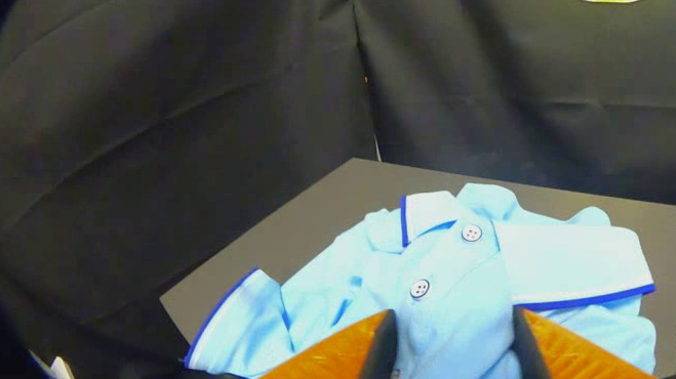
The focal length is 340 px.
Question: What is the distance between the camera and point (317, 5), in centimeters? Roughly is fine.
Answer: 72 cm

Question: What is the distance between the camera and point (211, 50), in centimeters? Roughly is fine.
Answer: 63 cm

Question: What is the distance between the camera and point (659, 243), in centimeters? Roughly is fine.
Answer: 16 cm

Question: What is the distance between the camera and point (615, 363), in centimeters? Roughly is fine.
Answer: 6 cm

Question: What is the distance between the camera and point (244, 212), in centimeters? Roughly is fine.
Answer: 79 cm

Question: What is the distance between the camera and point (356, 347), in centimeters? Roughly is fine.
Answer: 11 cm

